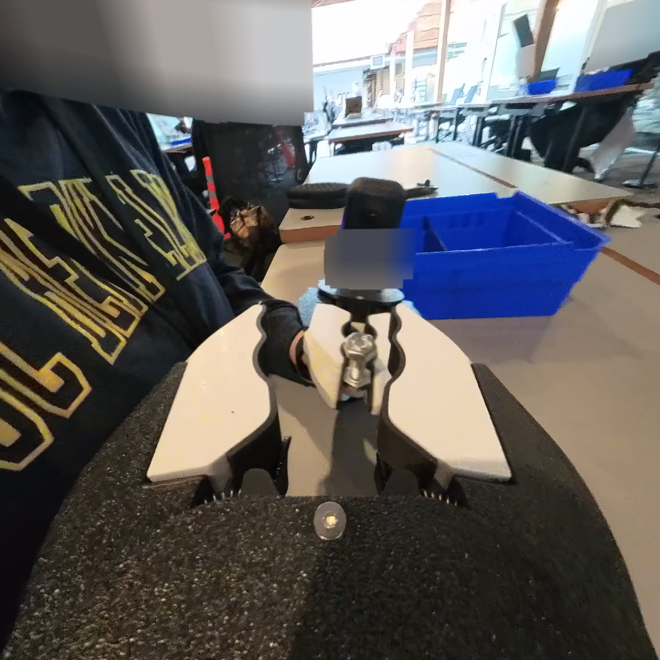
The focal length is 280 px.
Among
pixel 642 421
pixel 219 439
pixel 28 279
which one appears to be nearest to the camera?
pixel 219 439

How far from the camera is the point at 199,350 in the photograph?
9.5 cm

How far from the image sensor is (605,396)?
0.841ft

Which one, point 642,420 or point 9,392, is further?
point 642,420

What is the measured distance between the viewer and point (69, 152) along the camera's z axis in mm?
175

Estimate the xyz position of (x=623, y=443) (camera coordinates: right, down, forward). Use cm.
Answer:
(23.5, 9.1, 22.2)

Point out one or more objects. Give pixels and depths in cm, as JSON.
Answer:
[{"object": "bolt", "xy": [357, 364], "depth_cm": 13.4}, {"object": "blue divided bin", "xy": [500, 282], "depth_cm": 31.8}]

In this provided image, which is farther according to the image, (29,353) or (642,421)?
(642,421)

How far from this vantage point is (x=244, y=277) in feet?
1.181

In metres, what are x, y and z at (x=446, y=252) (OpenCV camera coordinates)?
(0.125, -0.083, 0.296)

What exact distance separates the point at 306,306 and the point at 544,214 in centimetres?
37.7

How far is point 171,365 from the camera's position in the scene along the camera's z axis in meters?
0.186

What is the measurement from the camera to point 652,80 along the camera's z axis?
2.250 m

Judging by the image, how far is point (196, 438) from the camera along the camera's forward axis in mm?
66

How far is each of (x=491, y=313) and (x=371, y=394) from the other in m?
0.288

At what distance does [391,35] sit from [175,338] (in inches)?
275.04

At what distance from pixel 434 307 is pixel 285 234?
42.0 centimetres

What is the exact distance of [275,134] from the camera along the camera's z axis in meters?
1.275
